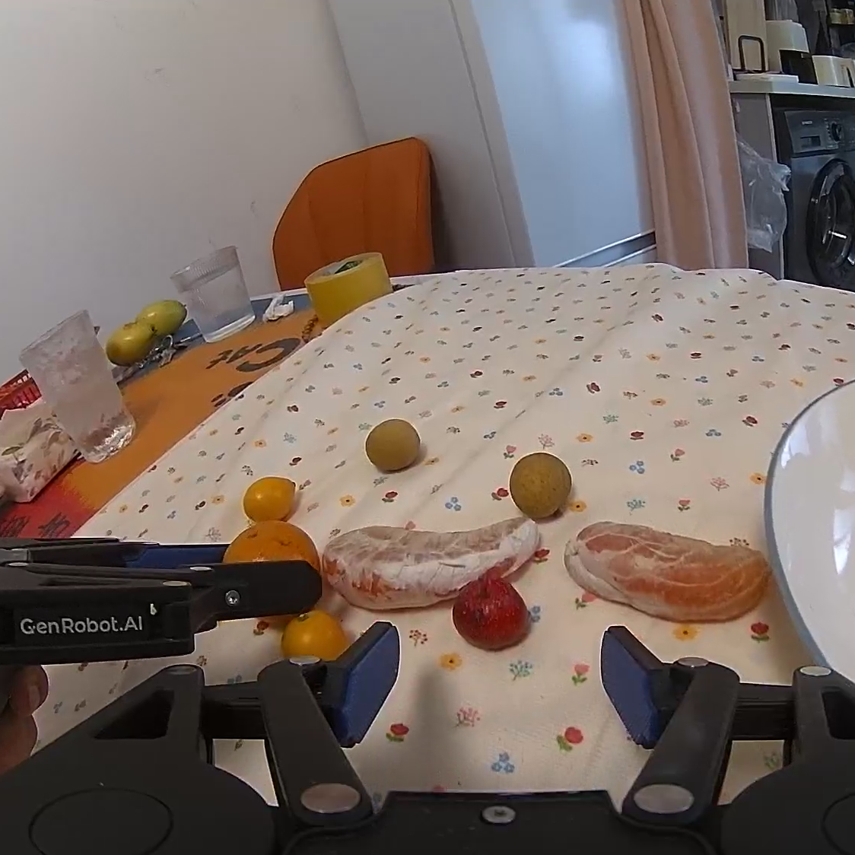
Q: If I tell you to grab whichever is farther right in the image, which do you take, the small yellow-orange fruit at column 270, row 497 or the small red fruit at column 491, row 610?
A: the small red fruit
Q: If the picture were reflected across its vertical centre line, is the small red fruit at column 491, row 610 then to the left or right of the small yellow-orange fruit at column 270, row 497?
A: left
